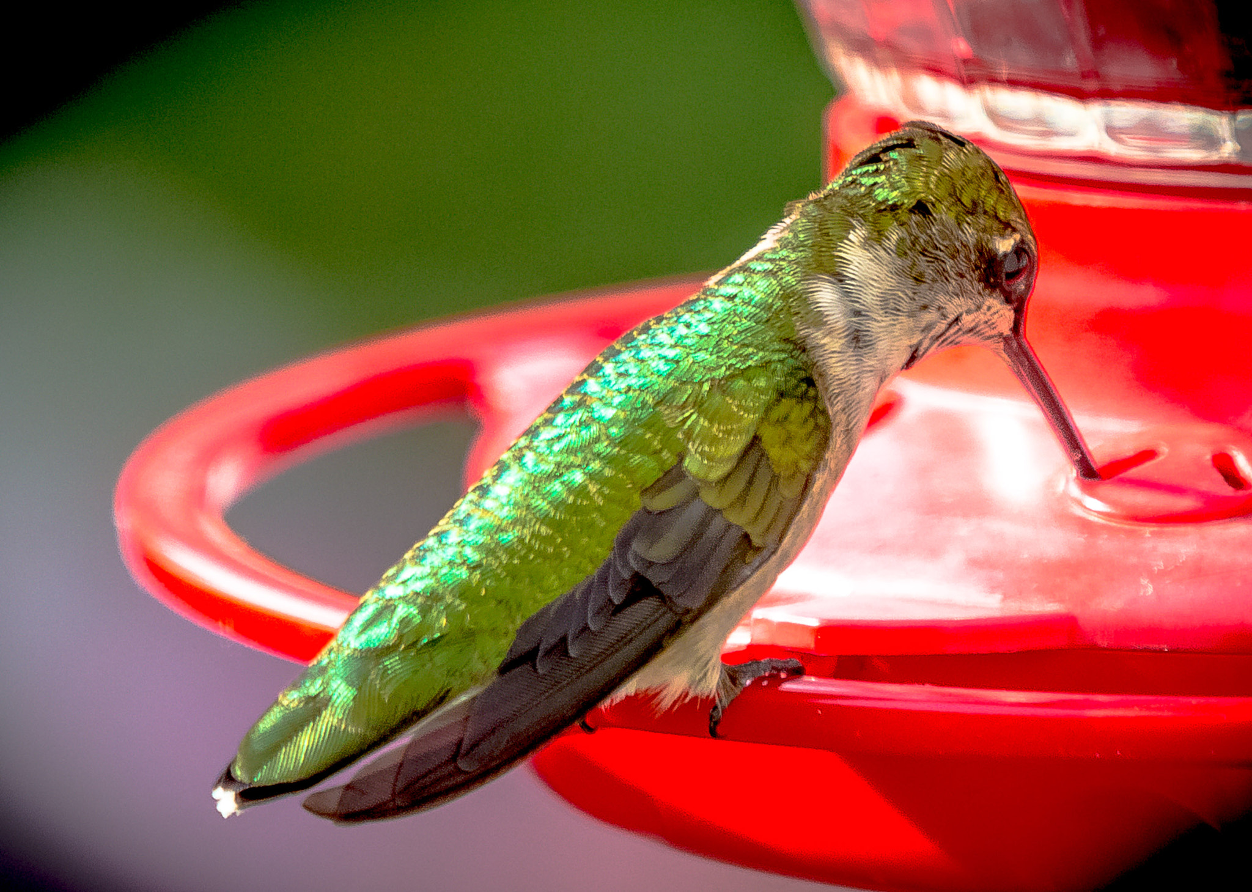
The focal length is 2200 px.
Query: Let me check the distance from the hummingbird near (658, 491) to point (1169, 675). Round it.
Result: 2 in
Query: Give me the range from the camera to point (1049, 216). Round it.
Result: 8 in
Query: At what distance from the camera does the hummingbird appear? Round it.
Result: 8 in
Query: What's the depth of point (1210, 495) in this frame? Round it.
Result: 7 in
Query: From the camera, how far is point (473, 540)? Round it.
Result: 8 in
